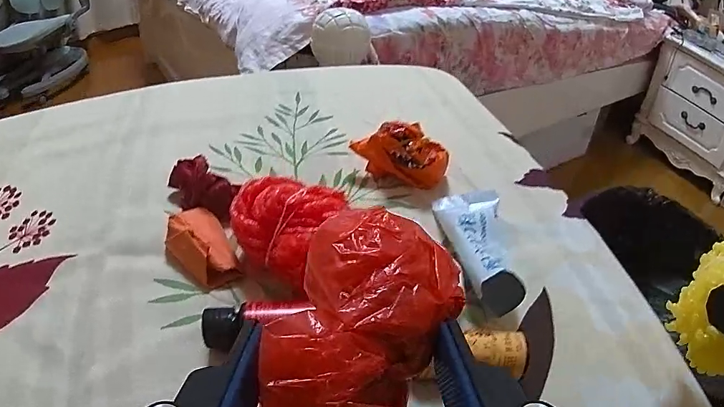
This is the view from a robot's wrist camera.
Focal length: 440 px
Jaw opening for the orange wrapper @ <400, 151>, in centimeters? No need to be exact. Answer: 4 centimeters
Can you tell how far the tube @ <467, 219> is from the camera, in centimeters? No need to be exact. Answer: 25 centimeters
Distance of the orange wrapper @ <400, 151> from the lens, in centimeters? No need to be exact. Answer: 28 centimeters
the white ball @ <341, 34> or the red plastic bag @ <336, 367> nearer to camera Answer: The red plastic bag
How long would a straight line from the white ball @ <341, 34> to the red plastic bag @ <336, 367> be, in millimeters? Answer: 595 millimeters
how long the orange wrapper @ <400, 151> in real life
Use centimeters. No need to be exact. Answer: 6 centimeters
